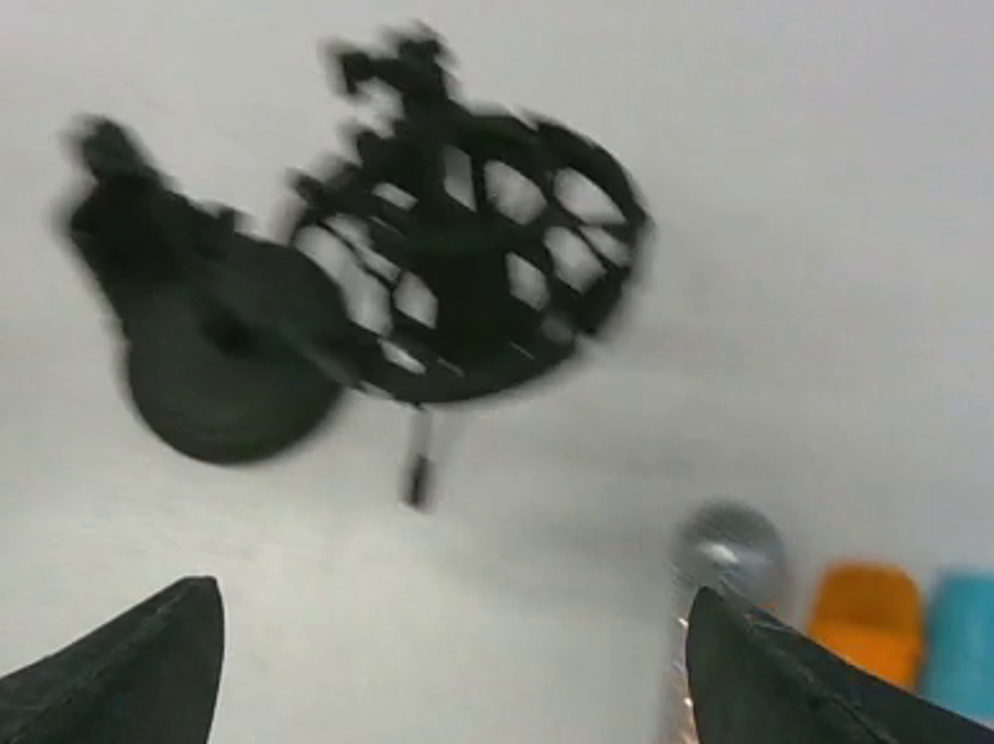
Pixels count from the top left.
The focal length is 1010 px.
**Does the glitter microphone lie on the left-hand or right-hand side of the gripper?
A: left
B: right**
B

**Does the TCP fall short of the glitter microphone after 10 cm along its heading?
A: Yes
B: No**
A

